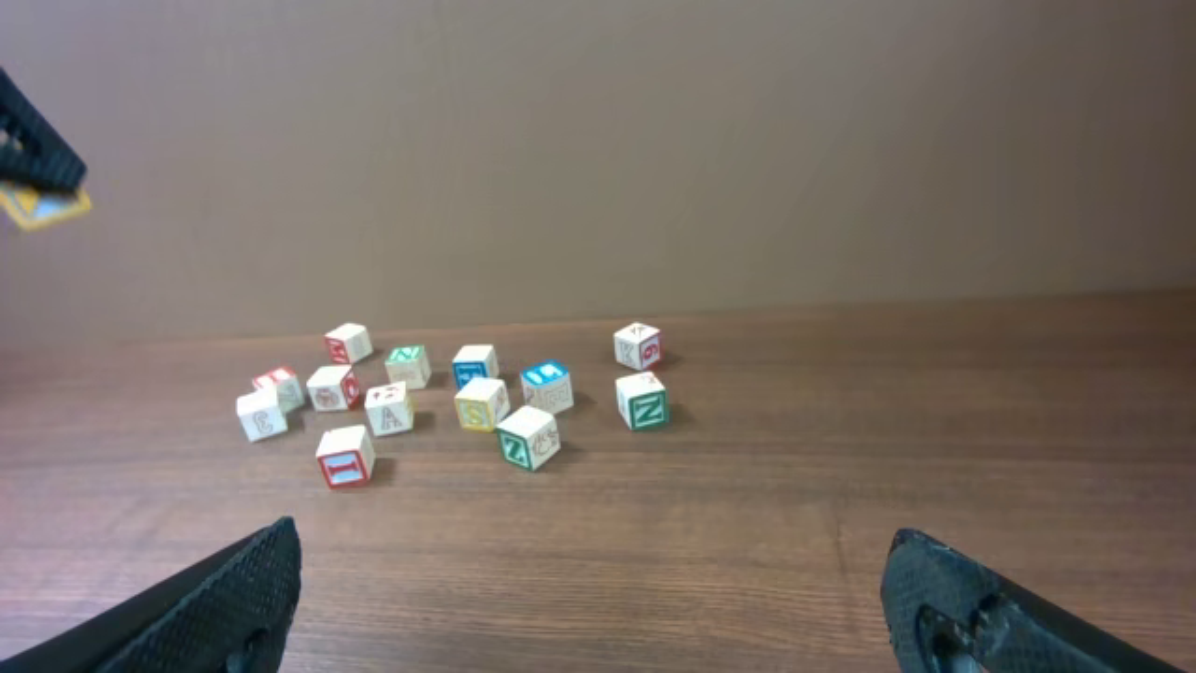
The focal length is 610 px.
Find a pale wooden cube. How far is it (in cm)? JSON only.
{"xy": [638, 339], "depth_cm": 52.1}
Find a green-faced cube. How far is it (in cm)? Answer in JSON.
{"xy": [641, 391], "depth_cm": 44.3}
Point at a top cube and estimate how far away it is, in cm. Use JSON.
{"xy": [346, 343], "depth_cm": 60.2}
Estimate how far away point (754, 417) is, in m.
0.447
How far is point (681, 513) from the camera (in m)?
0.365
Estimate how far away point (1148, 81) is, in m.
0.496
